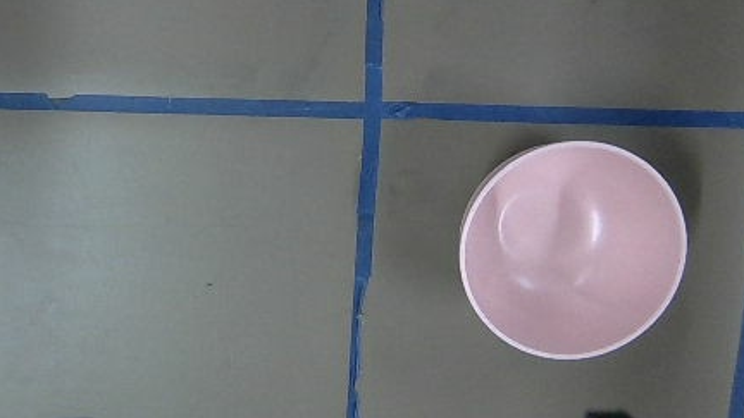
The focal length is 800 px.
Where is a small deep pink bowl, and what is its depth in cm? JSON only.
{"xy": [574, 246], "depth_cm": 47.2}
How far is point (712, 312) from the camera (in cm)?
48.2
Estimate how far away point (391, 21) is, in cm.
45.2
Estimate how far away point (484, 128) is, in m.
0.464
